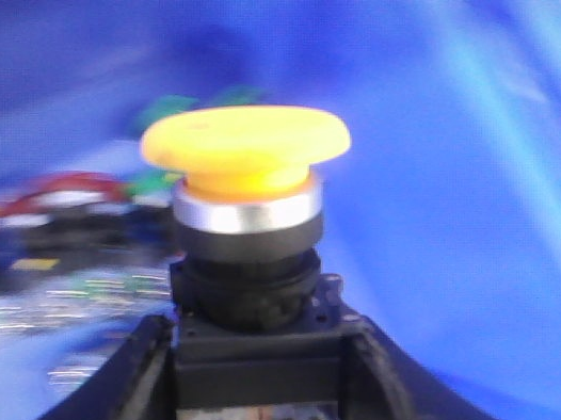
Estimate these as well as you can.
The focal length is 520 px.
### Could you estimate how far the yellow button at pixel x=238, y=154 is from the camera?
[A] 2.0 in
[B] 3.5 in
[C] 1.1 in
[B]

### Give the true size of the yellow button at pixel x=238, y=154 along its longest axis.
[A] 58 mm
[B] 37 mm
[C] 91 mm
[B]

